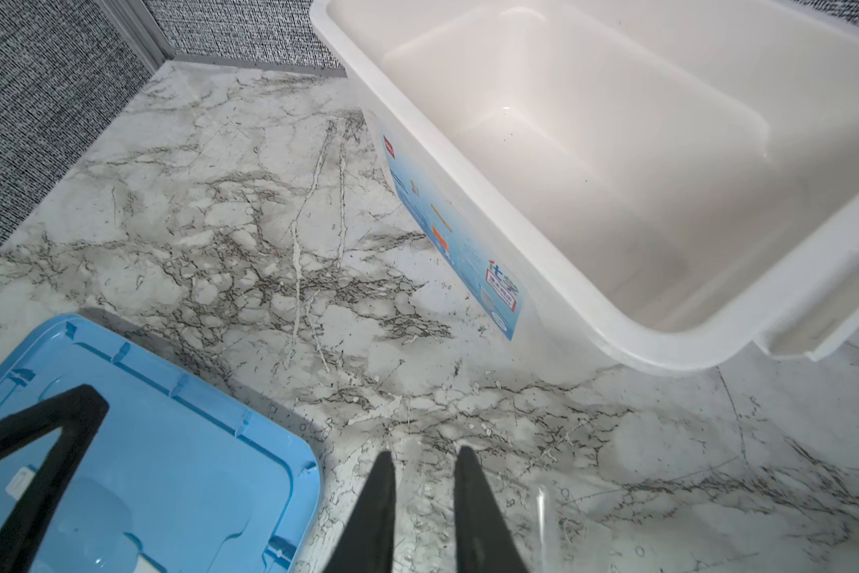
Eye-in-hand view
Prompt: right shift needed to reach the large white plastic tub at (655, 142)? (yes/no)
Response: Yes

Prompt: With depth held fixed, what translation aligns the gripper with the lid (m)?
Response: Left by 0.173 meters / down by 0.179 meters

Prompt: In image space from the wrist cam, does the gripper go up or down toward the large white plastic tub?
Response: Up

Prompt: Robot, how far forward along the approach axis is the lid from your fingertips (m)?
Response: Approximately 0.104 meters

Prompt: How much more must the gripper move forward for its fingers to be level with the large white plastic tub (m)?
Response: Approximately 0.248 meters

